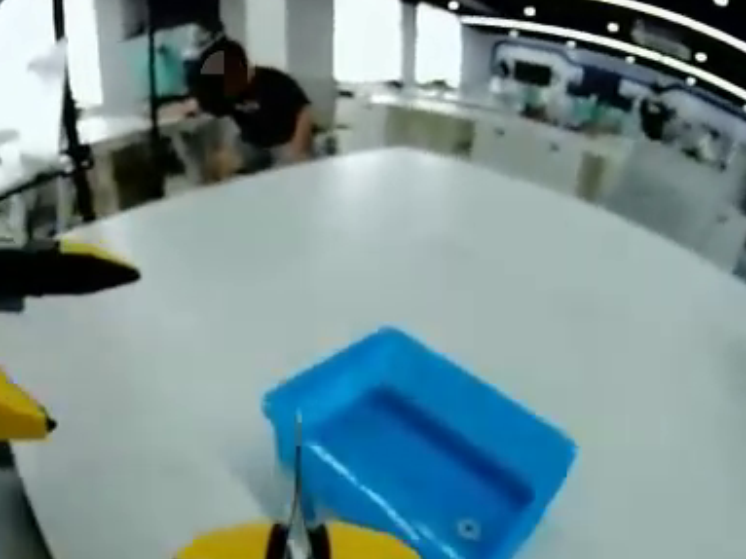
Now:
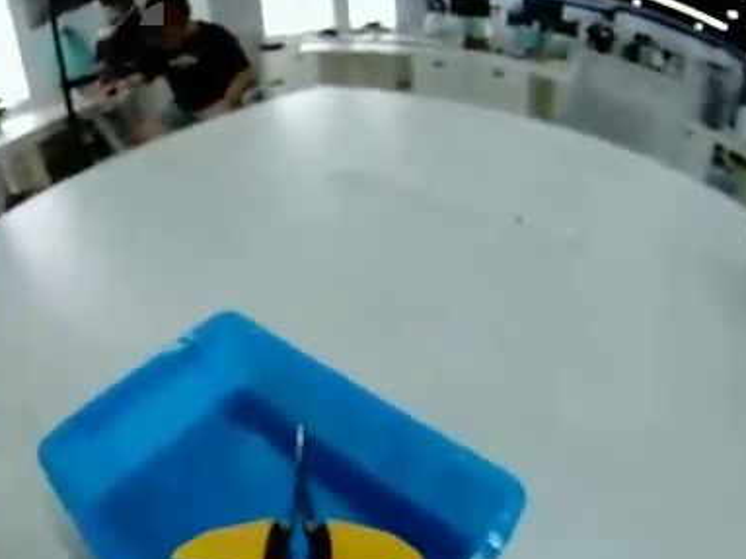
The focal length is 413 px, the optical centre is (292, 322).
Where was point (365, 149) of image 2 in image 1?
[447, 216]
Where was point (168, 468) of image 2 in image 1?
[332, 433]
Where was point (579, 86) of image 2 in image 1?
[627, 167]
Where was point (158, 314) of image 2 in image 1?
[302, 326]
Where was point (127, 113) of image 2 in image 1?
[206, 138]
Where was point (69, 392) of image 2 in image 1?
[232, 374]
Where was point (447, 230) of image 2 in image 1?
[514, 294]
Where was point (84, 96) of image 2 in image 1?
[165, 113]
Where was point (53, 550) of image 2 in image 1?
[232, 489]
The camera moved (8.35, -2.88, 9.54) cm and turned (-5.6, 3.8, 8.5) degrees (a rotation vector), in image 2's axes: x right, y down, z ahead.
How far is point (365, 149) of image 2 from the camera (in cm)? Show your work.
Same point in image 1: (447, 216)
Lens distortion: too large to triangulate
Depth by eye ≈ 55.6 cm
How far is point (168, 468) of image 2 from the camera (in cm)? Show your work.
Same point in image 1: (332, 433)
Lens distortion: too large to triangulate
Depth by eye ≈ 20.0 cm
